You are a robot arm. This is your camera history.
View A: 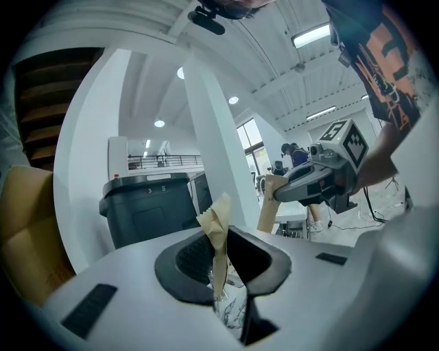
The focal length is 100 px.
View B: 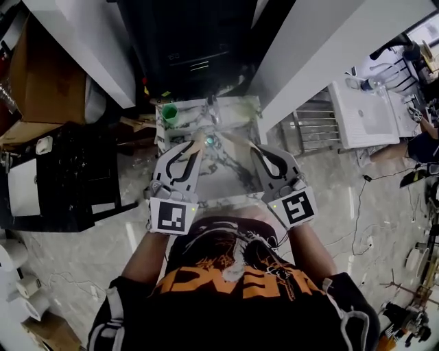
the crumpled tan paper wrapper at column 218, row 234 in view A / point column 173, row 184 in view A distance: 23.4 inches
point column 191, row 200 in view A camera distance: 27.7 inches
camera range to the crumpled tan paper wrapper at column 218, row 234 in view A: 3.4 inches
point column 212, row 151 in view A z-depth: 26.0 inches
